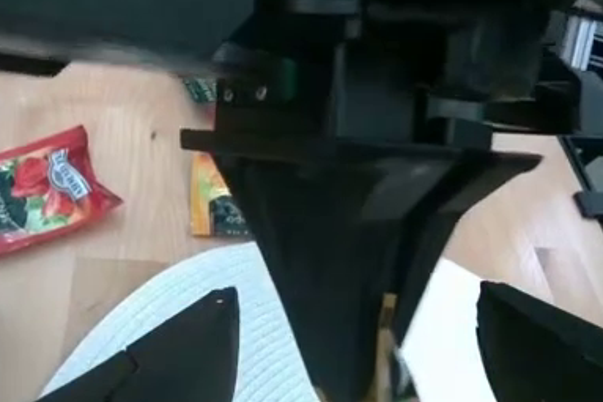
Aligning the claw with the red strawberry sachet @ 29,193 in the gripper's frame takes 16 centimeters to the left and 3 centimeters down.
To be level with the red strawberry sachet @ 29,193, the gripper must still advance 16 centimeters.
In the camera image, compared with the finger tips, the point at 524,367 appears lower.
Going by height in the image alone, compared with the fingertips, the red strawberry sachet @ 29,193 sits higher.
